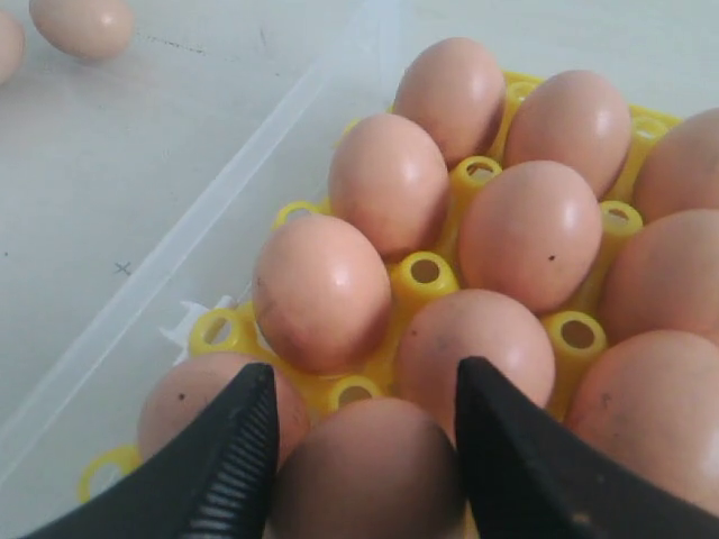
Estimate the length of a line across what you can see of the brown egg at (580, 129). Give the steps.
Real size: about 3.8 cm
Endpoints: (518, 109), (628, 145)
Apparent size = sqrt((628 - 518)^2 + (145 - 109)^2) = 116 px
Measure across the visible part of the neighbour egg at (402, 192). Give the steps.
Real size: about 4.4 cm
Endpoints: (341, 140), (441, 226)
Apparent size = sqrt((441 - 341)^2 + (226 - 140)^2) = 132 px
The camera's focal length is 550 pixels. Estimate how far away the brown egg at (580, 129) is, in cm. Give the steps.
Depth = focal length * real size / apparent size = 550 * 3.8 / 116 = 18.0 cm
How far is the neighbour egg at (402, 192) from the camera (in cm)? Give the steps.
Depth = focal length * real size / apparent size = 550 * 4.4 / 132 = 18.3 cm
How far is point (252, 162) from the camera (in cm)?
17.7
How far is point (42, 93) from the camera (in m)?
0.304
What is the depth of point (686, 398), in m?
0.125
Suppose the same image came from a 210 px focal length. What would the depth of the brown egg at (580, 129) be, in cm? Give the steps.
Depth = focal length * real size / apparent size = 210 * 3.8 / 116 = 6.9 cm
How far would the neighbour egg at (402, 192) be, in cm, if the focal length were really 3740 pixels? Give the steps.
Depth = focal length * real size / apparent size = 3740 * 4.4 / 132 = 124.7 cm
